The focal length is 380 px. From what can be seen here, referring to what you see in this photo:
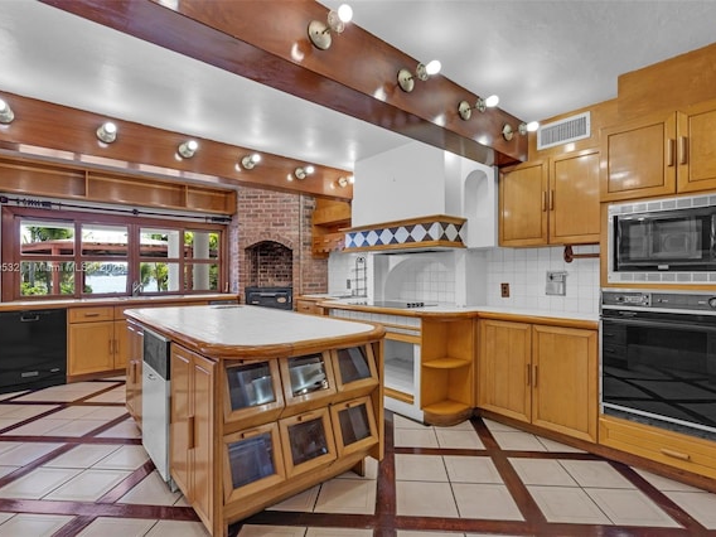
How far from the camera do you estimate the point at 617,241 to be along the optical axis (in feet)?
7.96

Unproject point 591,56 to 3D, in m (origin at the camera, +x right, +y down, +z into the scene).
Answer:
(1.39, -1.26, 2.26)

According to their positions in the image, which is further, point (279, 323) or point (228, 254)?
point (228, 254)

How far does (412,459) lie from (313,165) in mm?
3212

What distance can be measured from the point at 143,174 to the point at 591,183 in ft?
16.5

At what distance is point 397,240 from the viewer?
12.3ft

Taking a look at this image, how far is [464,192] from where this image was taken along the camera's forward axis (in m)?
3.60

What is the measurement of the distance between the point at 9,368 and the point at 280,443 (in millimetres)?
3740

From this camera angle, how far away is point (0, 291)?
14.4ft

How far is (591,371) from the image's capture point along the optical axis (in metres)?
2.51

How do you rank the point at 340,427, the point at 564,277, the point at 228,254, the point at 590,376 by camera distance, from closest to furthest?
the point at 340,427
the point at 590,376
the point at 564,277
the point at 228,254

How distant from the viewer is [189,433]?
184 cm

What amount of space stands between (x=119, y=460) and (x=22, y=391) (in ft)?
7.77

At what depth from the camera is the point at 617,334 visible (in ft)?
7.88

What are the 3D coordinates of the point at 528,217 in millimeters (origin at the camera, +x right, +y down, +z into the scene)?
(1431, -428, 3188)

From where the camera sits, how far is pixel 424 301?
4057 mm

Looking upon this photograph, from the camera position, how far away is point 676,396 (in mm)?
2180

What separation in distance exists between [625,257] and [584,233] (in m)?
0.51

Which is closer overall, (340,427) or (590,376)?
(340,427)

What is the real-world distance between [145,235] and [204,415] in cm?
461

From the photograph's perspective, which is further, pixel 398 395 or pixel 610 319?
pixel 398 395

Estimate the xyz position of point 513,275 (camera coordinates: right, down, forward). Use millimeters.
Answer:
(1445, 63, 3533)

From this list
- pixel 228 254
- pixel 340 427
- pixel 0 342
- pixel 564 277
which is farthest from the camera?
pixel 228 254
